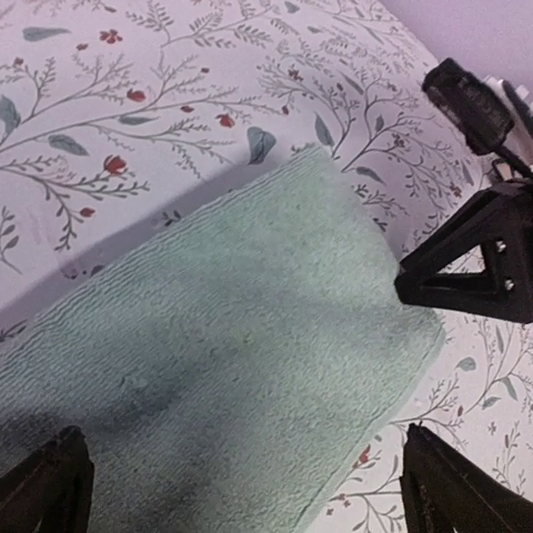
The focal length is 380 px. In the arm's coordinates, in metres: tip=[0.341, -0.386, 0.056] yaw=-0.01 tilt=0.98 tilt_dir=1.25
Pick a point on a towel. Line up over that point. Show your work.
Towel: pixel (217, 355)
Where the gripper would land: (200, 447)
Gap right in the picture ≈ 0.005 m
Gap up in the picture ≈ 0.036 m
Picture right, in the arm's axes = (cos(yaw), sin(yaw)) = (cos(-0.01), sin(-0.01)) = (1.000, -0.010)
Picture up, in the arm's axes = (-sin(yaw), cos(yaw)) = (0.010, 1.000)
Move = gap right × picture right + gap up × picture up = 0.005 × (1.000, -0.010) + 0.036 × (0.010, 1.000) = (0.005, 0.036) m
Goal = tip + move = (0.341, -0.386) + (0.005, 0.036) = (0.346, -0.350) m
Length of the move = √(0.005² + 0.036²) = 0.036 m
Already lined up (within 0.02 m)? 0.036 ≥ 0.02, so no
